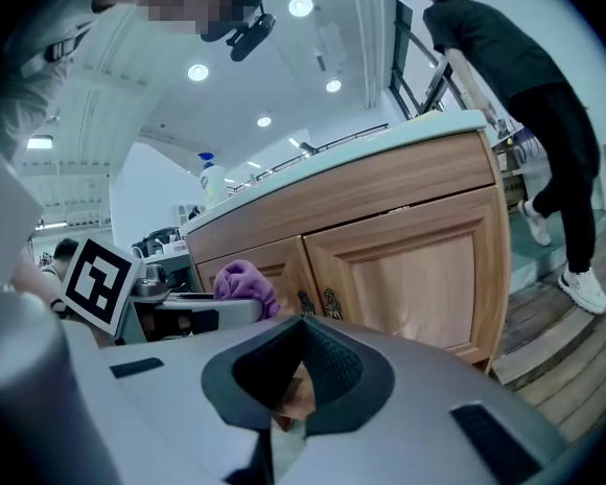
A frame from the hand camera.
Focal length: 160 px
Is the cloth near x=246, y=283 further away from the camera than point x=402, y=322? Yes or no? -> No
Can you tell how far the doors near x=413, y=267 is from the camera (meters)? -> Looks like 0.179 meters.
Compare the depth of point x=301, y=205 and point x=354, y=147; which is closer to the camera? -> Point x=354, y=147.
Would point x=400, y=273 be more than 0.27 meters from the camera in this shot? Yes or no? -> No
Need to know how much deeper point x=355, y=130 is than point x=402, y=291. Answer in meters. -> It's 4.571 meters deeper.
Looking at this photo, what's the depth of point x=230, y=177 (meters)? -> 5.986 meters or so.
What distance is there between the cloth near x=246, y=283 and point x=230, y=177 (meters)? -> Around 7.088 meters, point to point.
